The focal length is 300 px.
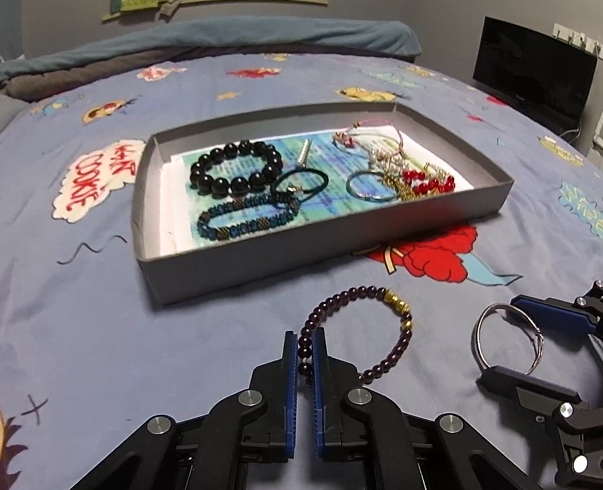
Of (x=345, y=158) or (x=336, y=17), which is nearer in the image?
(x=345, y=158)

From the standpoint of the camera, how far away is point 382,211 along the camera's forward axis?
0.545 ft

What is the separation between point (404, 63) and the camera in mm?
947

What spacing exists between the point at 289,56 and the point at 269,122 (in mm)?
725

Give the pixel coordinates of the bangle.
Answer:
(477,334)

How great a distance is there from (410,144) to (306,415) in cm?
30.7

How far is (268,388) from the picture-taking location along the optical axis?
3.28 inches

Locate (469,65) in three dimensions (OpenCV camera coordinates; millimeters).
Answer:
(1030, -1142, 1371)

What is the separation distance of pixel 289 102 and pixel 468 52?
5.646 ft

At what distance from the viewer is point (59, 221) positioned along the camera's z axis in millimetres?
195

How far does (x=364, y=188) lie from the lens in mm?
242

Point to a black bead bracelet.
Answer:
(237, 167)

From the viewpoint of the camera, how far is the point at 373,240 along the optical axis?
0.603 ft

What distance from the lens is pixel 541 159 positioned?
37.2cm

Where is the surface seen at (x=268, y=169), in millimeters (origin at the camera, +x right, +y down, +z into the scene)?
(-27, -62, 237)

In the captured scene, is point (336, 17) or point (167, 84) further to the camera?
point (336, 17)

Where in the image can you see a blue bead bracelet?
(249, 219)

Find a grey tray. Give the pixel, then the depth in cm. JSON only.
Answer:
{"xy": [306, 258], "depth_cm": 17.0}

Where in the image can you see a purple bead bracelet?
(344, 294)

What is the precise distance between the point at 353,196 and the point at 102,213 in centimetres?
20.7

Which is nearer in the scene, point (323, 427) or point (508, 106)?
point (323, 427)

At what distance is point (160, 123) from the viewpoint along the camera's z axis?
0.359 m
